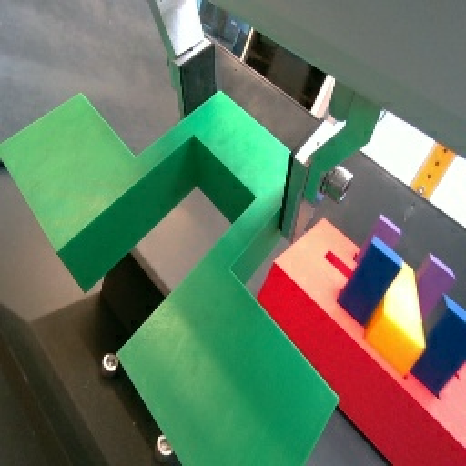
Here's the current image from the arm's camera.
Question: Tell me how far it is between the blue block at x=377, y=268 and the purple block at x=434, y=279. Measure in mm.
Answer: 152

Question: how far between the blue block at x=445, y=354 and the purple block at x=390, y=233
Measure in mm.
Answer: 154

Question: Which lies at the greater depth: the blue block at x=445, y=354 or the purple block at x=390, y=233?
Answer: purple block

